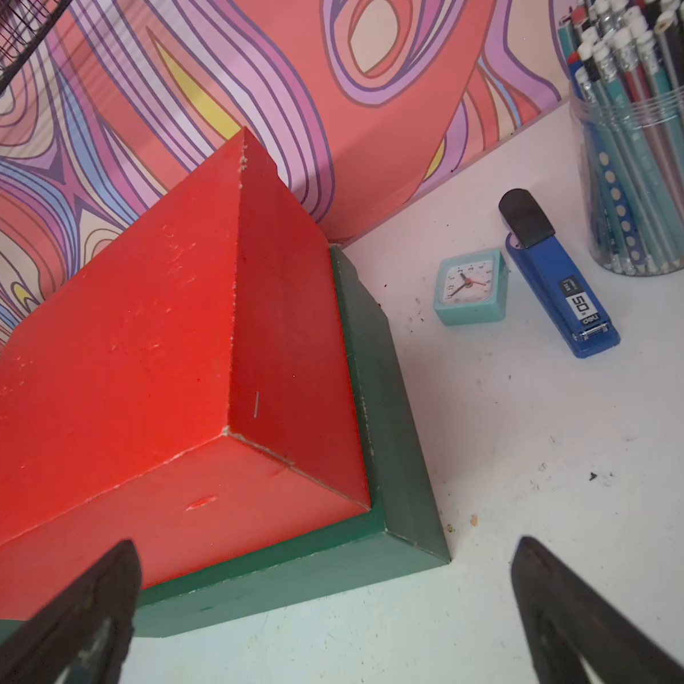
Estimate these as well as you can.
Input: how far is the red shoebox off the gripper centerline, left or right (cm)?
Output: Left 7 centimeters.
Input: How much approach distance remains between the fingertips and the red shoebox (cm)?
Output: Approximately 7 centimeters.
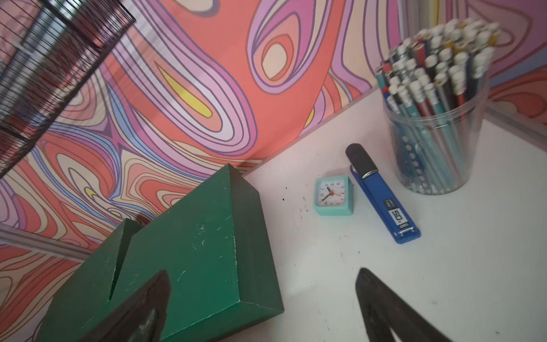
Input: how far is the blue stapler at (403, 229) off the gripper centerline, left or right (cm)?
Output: Right 18 centimeters.
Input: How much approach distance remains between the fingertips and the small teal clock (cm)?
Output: Approximately 22 centimeters.
